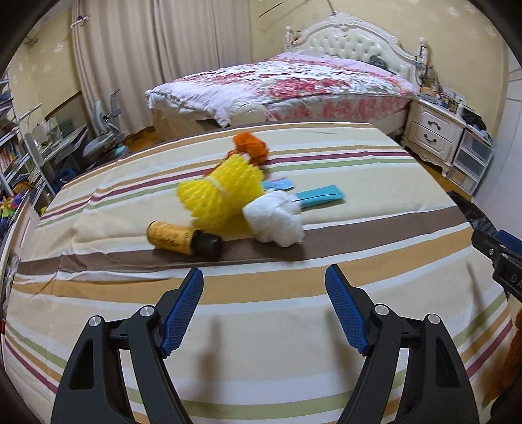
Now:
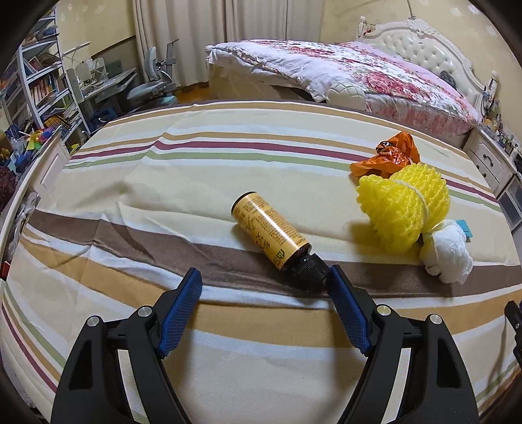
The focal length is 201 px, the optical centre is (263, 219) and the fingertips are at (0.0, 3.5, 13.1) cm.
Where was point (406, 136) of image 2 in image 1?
[241, 135]
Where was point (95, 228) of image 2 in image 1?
[59, 261]
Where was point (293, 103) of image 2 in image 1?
[184, 140]
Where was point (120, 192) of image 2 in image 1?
[72, 234]
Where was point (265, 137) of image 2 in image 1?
[156, 175]
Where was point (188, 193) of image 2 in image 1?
[106, 227]
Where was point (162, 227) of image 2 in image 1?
[92, 249]
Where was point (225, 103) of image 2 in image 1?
[138, 154]
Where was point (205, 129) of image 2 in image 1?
[121, 179]
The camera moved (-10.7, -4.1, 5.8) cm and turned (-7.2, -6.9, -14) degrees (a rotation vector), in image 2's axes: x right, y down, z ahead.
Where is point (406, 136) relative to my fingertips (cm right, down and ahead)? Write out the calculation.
Match in image 1: (241, 135)
Lens distortion: too large to triangulate
Estimated depth ≈ 13.6 cm
Right of the camera ≈ 12.9 cm
Down from the camera ≈ -7.5 cm
Offset = (right, down, depth) − fingertips = (12.9, -7.5, 13.6) − (0.0, 3.5, 13.1) = (12.9, -11.0, 0.5) cm
Is that point where the fingertips would close? no
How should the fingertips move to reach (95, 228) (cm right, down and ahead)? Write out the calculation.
Match in image 1: (59, 261)
Lens distortion: too large to triangulate
Estimated depth ≈ 13.9 cm
Right of the camera ≈ -15.9 cm
Down from the camera ≈ 0.9 cm
Offset = (right, down, depth) − fingertips = (-15.9, 0.9, 13.9) − (0.0, 3.5, 13.1) = (-15.9, -2.6, 0.8) cm
Is that point where the fingertips would close? no
